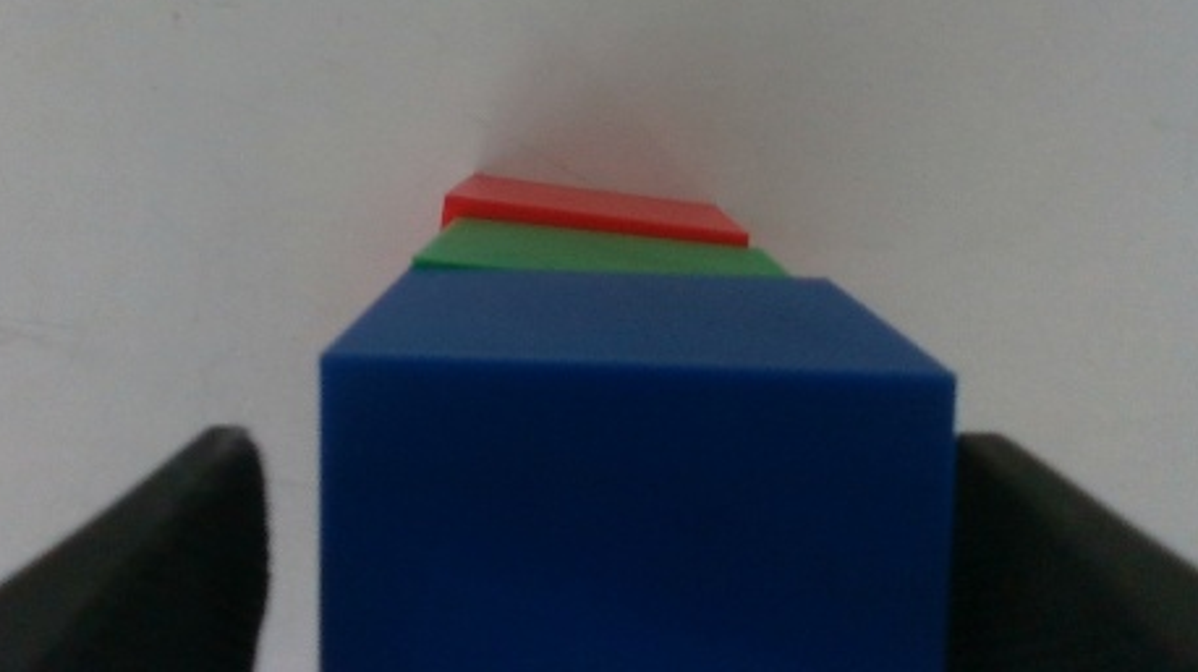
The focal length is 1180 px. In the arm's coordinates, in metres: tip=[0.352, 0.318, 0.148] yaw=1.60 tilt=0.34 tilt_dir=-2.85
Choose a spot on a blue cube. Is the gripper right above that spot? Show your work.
Blue cube: at (631, 490)
Where the gripper would land: (600, 513)
Gap right in the image ≈ 0.003 m
Gap up in the image ≈ 0.008 m
Image right, in the arm's axes = (cos(yaw), sin(yaw)) = (cos(1.60), sin(1.60)) = (-0.029, 1.000)
Image up, in the arm's axes = (-sin(yaw), cos(yaw)) = (-1.000, -0.029)
Move = gap right * image right + gap up * image up = 0.003 * (-0.029, 1.000) + 0.008 * (-1.000, -0.029) = (-0.008, 0.003) m
New position = tip + move = (0.352, 0.318) + (-0.008, 0.003) = (0.344, 0.321) m
Length of the move = sqrt((-0.008)^2 + 0.003^2) = 0.009 m
Lined up (within 0.02 m)? 0.009 < 0.02, so yes
